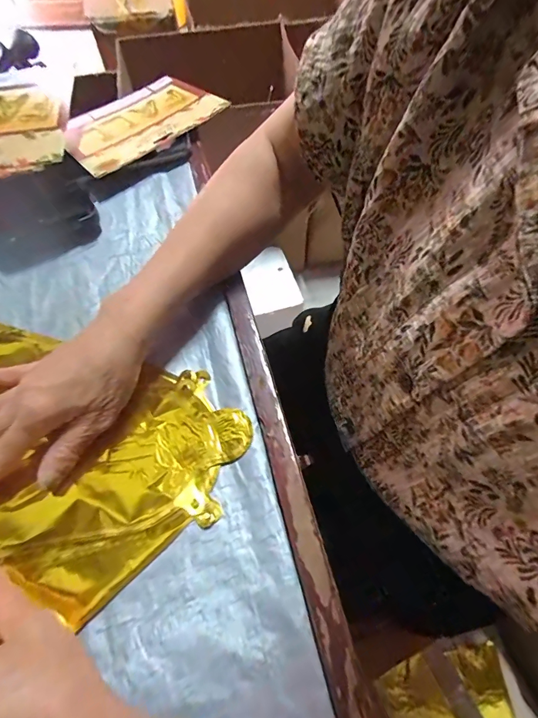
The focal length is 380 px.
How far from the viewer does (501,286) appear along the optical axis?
182 millimetres

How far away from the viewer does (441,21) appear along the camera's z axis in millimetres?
190

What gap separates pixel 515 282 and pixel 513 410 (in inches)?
2.36

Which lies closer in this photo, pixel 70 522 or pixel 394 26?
pixel 394 26

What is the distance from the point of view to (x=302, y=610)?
242mm

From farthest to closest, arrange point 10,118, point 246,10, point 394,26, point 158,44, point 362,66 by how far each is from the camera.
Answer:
point 246,10, point 158,44, point 10,118, point 362,66, point 394,26

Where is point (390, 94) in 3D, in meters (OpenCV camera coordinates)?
(0.074, -0.161, 0.230)

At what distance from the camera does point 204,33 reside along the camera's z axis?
1.082 meters

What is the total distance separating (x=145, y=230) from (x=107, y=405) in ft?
0.720

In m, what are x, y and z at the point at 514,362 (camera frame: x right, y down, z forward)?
(0.116, 0.002, 0.178)

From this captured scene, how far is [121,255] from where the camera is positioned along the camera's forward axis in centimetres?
40.0

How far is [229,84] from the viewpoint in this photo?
47.19 inches

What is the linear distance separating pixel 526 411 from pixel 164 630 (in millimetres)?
251

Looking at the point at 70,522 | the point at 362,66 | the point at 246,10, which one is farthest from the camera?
the point at 246,10

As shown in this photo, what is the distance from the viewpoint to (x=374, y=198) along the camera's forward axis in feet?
0.813

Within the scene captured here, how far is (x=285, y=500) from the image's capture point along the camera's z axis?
27.0cm

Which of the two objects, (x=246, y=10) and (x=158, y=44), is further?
(x=246, y=10)

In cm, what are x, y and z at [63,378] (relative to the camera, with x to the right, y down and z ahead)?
(-15.0, 1.4, 27.7)

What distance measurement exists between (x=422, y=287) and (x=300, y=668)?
0.796ft

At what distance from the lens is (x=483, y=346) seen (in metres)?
0.188

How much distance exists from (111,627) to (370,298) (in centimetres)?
28.3

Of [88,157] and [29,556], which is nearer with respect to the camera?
[29,556]

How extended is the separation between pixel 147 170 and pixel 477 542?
0.482 metres
